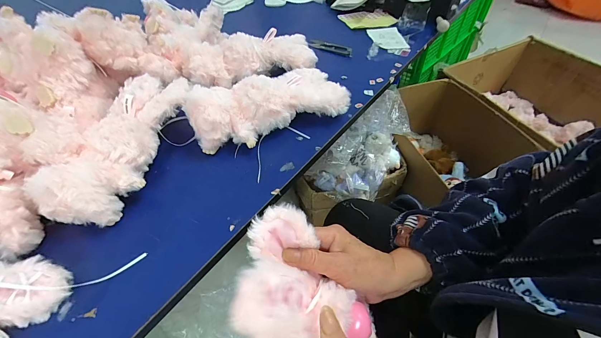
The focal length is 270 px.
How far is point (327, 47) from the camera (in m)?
0.564
